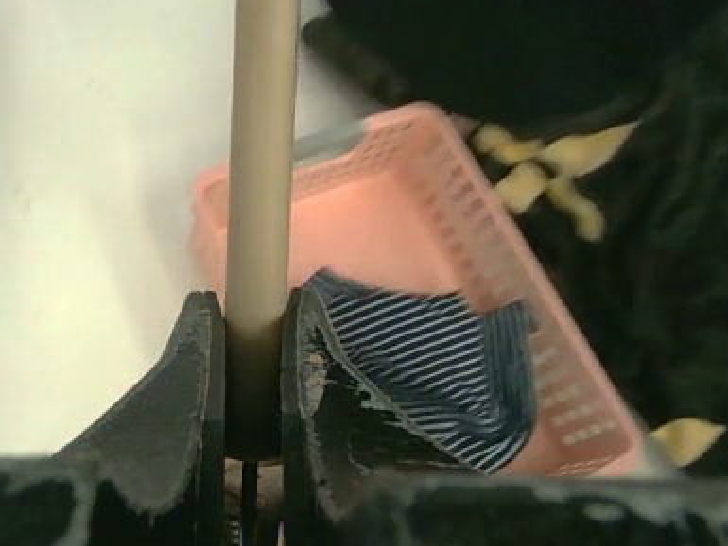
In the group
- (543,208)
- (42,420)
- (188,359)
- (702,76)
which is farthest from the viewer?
(543,208)

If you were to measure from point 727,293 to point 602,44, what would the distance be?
0.287 metres

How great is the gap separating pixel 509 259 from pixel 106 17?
0.385 meters

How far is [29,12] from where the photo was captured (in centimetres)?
63.6

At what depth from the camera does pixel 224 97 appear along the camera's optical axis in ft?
2.194

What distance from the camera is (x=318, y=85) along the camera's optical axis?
0.701 m

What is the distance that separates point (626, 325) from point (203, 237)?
1.043 feet

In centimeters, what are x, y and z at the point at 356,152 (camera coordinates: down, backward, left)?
(-9.4, -62.6, 0.8)

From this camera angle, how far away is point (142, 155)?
623 millimetres

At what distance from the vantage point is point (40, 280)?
1.833ft

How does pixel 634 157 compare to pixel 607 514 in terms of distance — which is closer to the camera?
pixel 607 514

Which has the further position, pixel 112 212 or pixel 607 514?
pixel 112 212

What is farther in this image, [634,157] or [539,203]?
[539,203]

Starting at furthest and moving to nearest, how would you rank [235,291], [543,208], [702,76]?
[543,208] → [702,76] → [235,291]

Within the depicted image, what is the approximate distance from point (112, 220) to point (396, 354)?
0.232 meters

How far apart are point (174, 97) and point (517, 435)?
369 millimetres

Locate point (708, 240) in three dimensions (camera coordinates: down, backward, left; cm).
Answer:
(-2.3, -58.0, -22.9)

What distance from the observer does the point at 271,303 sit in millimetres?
128

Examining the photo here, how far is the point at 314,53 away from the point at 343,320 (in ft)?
0.871

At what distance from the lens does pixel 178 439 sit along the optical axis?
8.2 centimetres

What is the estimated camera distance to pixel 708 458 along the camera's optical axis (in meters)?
0.636

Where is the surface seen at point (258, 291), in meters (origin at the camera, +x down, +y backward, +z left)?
(0.003, -0.127, 0.017)

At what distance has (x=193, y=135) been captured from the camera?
64.5 cm
